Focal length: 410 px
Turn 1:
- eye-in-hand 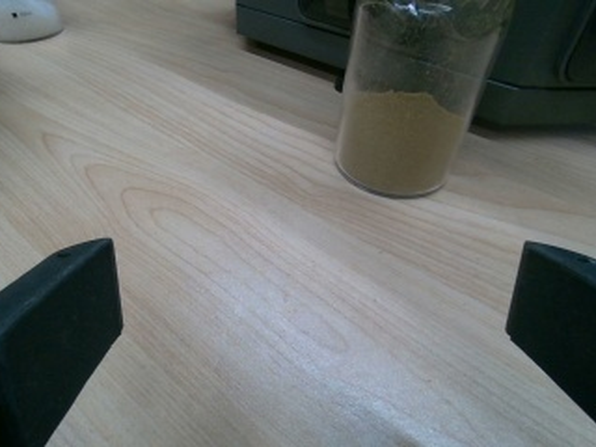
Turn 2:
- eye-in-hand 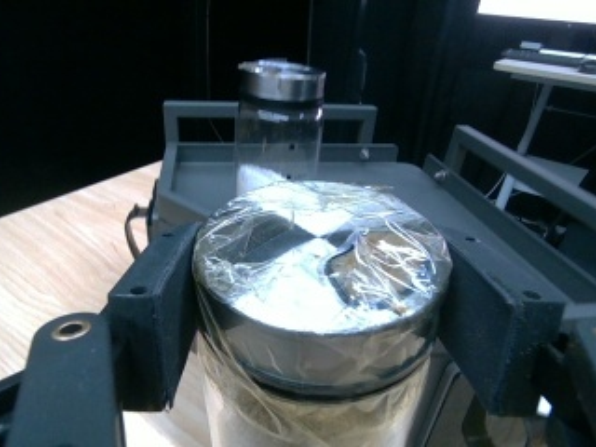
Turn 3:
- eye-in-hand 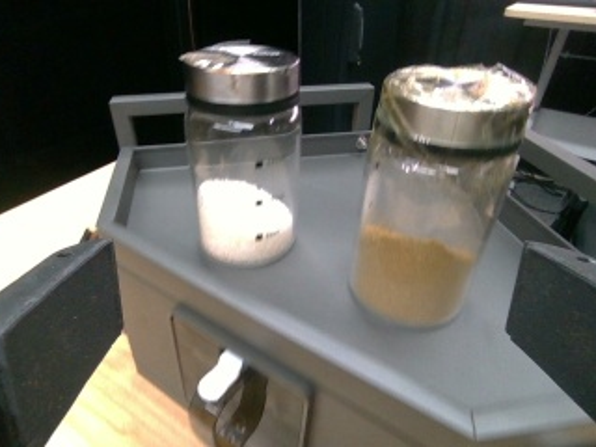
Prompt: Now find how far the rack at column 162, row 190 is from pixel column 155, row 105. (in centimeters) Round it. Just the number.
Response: 6

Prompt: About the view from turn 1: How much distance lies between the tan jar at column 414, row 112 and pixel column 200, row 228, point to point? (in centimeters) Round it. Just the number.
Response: 9

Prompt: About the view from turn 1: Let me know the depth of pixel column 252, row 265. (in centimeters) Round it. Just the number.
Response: 14

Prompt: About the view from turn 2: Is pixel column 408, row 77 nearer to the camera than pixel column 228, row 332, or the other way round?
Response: pixel column 228, row 332

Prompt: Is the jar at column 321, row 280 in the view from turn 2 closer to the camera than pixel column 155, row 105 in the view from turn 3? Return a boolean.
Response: True

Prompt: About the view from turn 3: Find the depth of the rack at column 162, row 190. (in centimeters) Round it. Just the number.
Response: 26

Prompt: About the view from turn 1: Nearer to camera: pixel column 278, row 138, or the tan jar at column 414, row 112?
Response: tan jar at column 414, row 112

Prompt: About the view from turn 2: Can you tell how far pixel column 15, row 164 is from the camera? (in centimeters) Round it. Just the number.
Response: 98

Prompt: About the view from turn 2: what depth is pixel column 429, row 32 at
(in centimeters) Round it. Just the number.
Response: 203

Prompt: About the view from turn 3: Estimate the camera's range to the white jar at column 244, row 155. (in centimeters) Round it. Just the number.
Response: 17

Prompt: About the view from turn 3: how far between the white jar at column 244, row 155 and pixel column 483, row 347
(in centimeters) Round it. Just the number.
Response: 13

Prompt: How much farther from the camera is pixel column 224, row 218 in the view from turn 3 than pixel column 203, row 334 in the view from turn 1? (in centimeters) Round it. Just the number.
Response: 7

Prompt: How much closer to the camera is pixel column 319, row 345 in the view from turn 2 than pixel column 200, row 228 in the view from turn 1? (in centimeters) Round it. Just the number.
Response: 8

